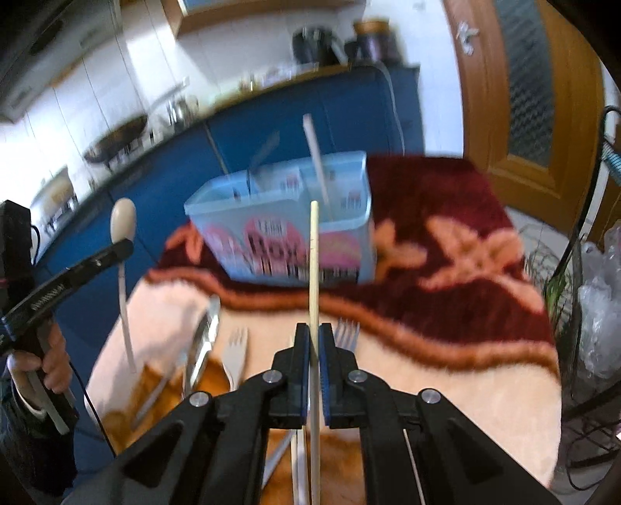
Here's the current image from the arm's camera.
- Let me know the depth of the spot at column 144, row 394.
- 0.202m
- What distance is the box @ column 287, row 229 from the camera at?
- 0.205m
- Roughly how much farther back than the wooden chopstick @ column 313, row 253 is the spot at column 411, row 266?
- 0.108m
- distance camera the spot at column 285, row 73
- 0.784m
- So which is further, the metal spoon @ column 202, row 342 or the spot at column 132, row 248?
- The metal spoon @ column 202, row 342
